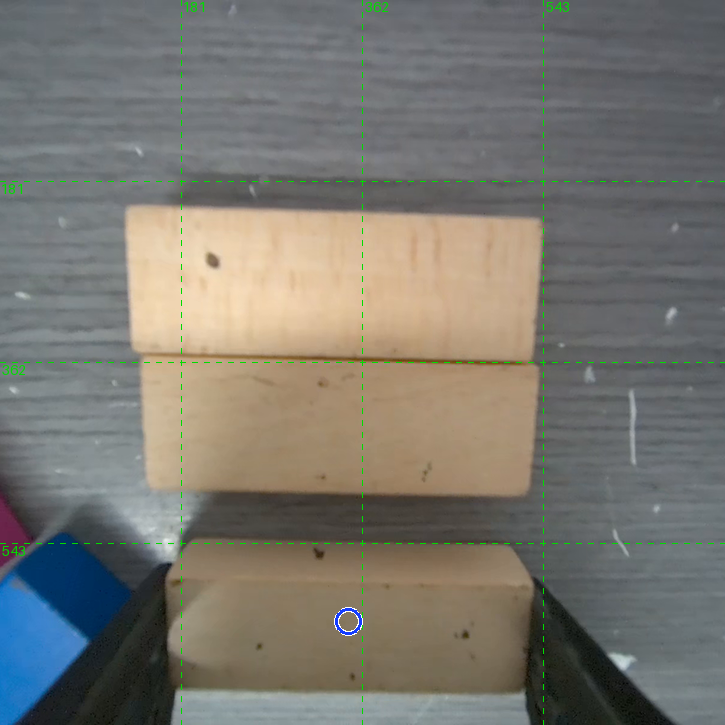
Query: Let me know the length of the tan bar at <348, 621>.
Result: About 7.1 cm.
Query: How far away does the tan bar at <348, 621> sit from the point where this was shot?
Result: Depth: 7.8 cm.
